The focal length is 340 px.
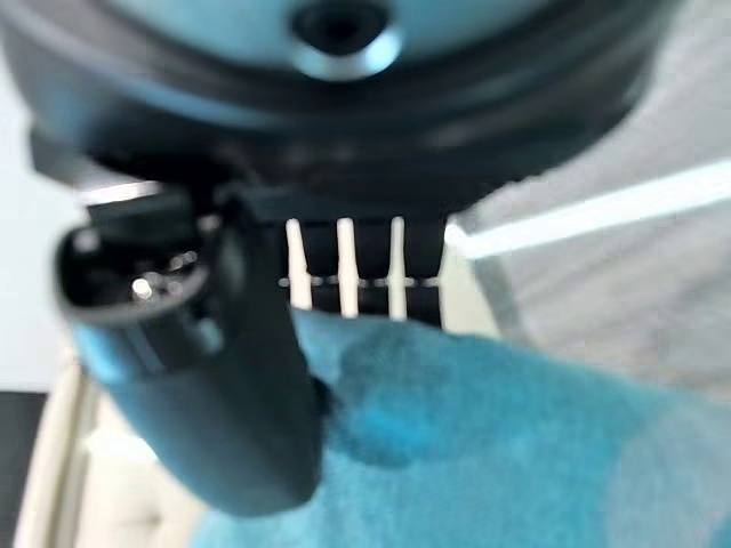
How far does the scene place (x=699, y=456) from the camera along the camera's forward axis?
0.102 meters

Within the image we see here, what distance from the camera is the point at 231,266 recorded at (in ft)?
0.206

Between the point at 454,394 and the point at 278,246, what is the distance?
0.243 ft

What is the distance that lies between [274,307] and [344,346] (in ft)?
0.140

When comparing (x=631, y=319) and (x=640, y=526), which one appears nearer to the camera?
(x=640, y=526)

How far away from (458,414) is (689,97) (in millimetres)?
640

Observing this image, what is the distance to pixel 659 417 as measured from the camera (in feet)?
0.368

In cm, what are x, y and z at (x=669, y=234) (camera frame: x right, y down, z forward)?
(45.4, -7.7, 51.3)

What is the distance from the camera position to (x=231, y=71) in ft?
0.149

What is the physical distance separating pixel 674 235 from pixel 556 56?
636 mm

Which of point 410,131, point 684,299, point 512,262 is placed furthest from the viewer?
point 512,262

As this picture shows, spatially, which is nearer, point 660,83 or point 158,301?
point 158,301

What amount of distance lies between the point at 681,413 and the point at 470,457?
7.6cm

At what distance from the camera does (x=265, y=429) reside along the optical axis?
77 millimetres

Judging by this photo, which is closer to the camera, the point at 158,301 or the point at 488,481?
the point at 158,301

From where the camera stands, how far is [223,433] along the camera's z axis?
7.1cm

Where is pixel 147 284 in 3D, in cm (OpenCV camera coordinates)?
(-3.9, 0.0, 6.3)

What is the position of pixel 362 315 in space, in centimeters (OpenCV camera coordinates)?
(-0.1, 1.1, 12.8)

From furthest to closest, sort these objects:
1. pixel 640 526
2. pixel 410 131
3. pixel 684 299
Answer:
pixel 684 299 > pixel 640 526 > pixel 410 131

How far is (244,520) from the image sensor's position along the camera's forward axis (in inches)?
3.91

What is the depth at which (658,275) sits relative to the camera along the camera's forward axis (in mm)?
524

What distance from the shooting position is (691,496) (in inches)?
3.73

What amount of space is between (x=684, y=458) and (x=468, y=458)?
0.213ft
